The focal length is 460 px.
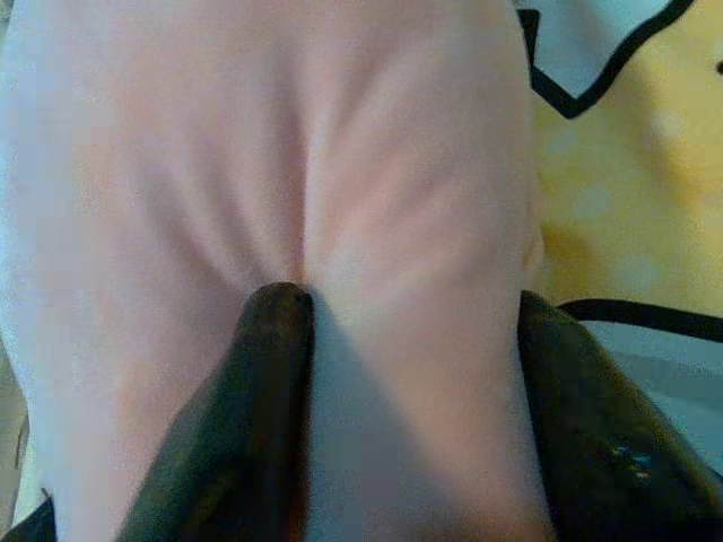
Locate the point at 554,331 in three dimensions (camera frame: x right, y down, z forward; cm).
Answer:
(3.2, 1.1, 7.6)

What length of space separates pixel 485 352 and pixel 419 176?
0.109 ft

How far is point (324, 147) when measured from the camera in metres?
0.091

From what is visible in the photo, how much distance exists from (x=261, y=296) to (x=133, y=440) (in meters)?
0.037

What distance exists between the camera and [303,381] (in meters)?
0.077

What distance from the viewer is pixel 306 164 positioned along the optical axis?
9.4 centimetres

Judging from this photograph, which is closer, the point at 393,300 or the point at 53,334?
the point at 393,300

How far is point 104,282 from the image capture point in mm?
102

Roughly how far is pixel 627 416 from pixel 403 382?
0.031 m

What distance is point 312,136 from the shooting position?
93mm

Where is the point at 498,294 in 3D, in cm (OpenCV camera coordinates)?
(2.4, 0.5, 7.9)

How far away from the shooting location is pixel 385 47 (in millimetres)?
87

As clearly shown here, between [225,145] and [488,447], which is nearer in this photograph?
[488,447]

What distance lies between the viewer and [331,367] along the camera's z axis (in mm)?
80

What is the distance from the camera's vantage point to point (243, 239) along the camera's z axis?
98mm

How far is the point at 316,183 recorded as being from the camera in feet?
0.301

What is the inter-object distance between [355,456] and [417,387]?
1.4 cm

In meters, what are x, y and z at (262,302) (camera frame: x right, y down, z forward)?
(-0.019, 0.007, 0.087)

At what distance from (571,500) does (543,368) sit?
18 millimetres

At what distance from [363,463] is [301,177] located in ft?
0.183

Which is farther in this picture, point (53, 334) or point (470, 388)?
point (53, 334)
